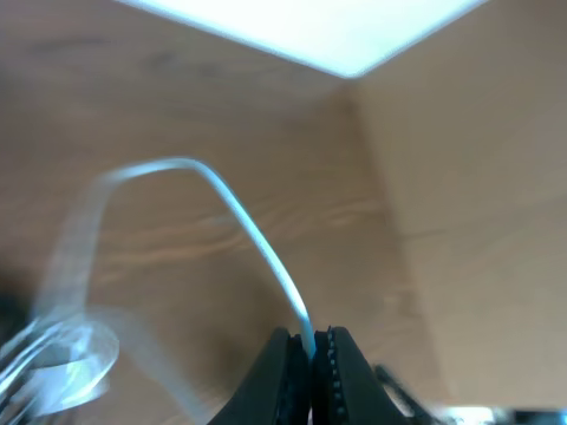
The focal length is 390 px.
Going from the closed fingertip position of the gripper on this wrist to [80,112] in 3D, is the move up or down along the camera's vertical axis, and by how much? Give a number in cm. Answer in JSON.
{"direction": "up", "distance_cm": 14.1}

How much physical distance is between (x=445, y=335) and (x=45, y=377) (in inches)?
31.09

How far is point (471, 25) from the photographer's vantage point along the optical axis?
2.502ft

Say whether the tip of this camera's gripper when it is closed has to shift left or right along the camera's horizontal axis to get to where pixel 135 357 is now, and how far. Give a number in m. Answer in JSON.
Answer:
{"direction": "left", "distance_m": 0.154}

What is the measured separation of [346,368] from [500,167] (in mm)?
818

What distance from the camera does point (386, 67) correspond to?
2.920 ft

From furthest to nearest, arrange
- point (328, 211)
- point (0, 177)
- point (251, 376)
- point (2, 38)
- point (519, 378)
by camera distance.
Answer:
point (519, 378) > point (328, 211) > point (2, 38) > point (0, 177) > point (251, 376)

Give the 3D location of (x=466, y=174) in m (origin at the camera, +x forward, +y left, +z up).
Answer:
(0.797, -0.392, 0.082)

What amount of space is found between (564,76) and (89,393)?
0.87 meters

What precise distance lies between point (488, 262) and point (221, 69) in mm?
652

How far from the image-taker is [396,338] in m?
0.77

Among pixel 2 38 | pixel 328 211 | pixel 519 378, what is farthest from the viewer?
pixel 519 378

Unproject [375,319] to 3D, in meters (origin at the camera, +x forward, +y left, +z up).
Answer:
(0.726, -0.177, -0.206)

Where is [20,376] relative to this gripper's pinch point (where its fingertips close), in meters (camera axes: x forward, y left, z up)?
(0.231, 0.219, -0.100)

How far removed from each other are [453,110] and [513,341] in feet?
1.67

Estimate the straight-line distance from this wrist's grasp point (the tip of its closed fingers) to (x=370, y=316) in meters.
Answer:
0.67

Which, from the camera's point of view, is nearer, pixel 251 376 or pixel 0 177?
pixel 251 376

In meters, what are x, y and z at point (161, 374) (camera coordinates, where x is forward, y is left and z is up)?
(0.407, 0.126, -0.169)

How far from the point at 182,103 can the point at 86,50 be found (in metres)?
0.12

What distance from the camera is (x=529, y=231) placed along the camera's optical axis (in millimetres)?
729

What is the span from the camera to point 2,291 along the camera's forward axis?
33.4 centimetres

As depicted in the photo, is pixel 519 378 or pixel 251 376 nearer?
pixel 251 376

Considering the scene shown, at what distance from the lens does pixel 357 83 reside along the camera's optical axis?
3.091ft

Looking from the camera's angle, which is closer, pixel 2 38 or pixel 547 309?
pixel 2 38

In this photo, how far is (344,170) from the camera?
31.54 inches

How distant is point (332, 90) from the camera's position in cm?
86.2

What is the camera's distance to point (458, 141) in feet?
2.62
